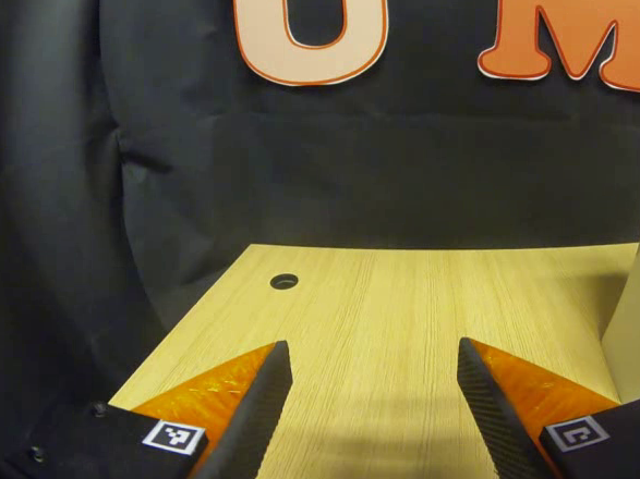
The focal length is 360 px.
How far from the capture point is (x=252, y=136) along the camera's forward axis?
0.578 m

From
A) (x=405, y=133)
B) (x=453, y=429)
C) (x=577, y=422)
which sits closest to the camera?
(x=577, y=422)

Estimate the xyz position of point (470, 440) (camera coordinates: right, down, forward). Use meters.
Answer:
(0.160, 0.276, 0.319)

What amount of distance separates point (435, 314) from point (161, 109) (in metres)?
0.590

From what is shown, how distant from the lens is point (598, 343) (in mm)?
393

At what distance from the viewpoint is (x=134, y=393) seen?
1.376ft

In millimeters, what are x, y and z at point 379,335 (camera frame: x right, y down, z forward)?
(86, 168, 506)

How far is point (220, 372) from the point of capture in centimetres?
12.3

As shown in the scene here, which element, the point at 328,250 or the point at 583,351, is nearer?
the point at 583,351

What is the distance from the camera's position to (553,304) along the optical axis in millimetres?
489

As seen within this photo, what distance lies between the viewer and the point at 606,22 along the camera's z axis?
293 millimetres

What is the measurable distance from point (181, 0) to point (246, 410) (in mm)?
632

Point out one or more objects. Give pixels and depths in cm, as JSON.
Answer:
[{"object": "wooden table", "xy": [371, 311], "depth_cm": 55.6}]

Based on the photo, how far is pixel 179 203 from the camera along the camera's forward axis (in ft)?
2.018

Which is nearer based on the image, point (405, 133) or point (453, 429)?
point (453, 429)

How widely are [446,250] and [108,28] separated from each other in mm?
782

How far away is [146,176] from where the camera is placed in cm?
55.6

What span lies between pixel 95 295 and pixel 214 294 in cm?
23.3
